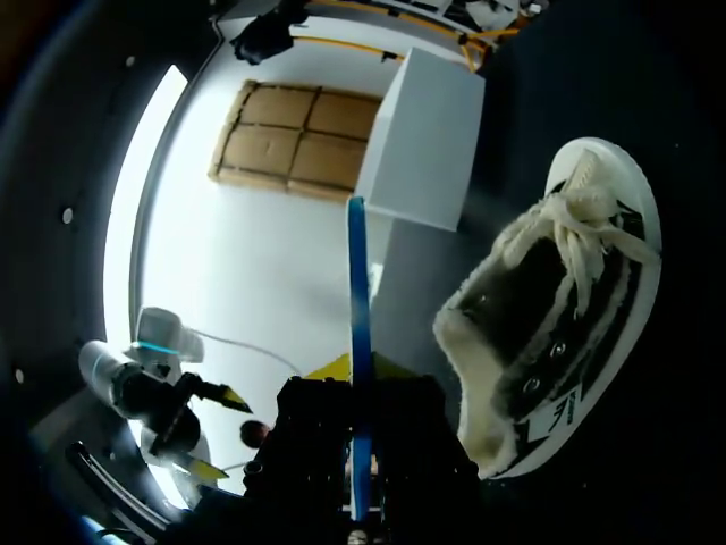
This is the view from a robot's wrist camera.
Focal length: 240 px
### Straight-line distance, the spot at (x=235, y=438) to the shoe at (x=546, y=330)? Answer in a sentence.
I'd say 234.8 cm.

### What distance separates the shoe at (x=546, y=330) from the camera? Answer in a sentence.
The camera is 7.2 cm from the shoe at (x=546, y=330).

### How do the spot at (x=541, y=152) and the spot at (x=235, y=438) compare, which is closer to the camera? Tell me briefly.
Going with the spot at (x=541, y=152).

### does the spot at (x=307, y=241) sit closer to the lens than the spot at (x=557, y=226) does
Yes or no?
no

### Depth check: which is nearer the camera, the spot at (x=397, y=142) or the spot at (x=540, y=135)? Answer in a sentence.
The nearer one is the spot at (x=540, y=135).

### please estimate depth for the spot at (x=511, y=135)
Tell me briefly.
Approximately 22.7 cm.

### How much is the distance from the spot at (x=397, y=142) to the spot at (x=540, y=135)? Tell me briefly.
Around 19.3 cm.

